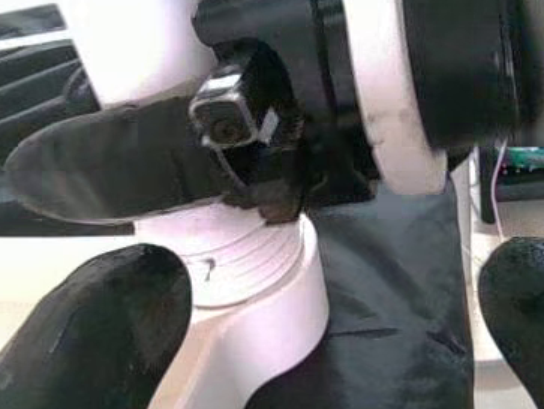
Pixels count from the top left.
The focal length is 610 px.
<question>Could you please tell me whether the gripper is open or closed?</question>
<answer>It looks open</answer>
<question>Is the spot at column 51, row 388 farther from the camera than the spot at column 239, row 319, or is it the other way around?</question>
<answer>The spot at column 239, row 319 lies farther out.</answer>
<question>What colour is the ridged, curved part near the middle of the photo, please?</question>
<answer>White, slightly pinkish</answer>
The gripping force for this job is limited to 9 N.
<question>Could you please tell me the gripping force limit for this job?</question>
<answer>9 N</answer>
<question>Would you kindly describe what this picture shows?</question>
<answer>A close-up view shows dark, rounded finger-like parts around black and white mechanical pieces, with a small square camera-like device near the top and a dark, smooth surface behind.</answer>
